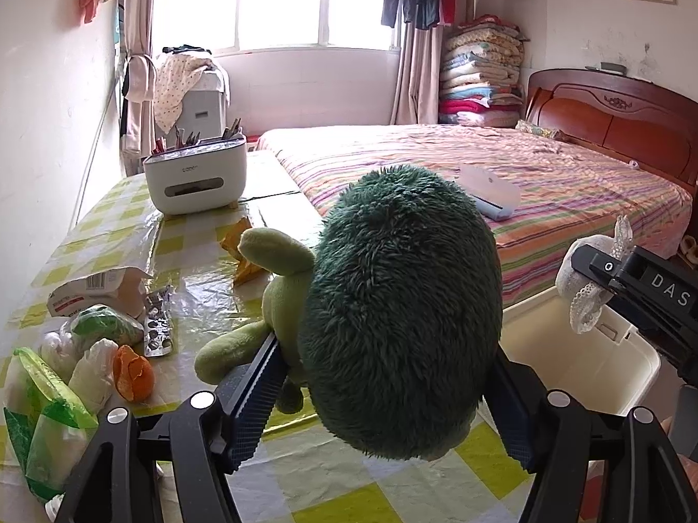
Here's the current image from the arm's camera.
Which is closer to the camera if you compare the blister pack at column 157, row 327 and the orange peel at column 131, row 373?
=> The orange peel
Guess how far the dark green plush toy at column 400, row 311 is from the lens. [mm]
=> ~80 mm
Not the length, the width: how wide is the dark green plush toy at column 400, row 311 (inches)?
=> ~2.3 in
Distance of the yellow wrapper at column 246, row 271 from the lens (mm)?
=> ~347 mm
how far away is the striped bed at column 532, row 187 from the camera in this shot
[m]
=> ~0.721 m
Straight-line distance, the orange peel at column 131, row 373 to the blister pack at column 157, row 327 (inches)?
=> ~3.4 in
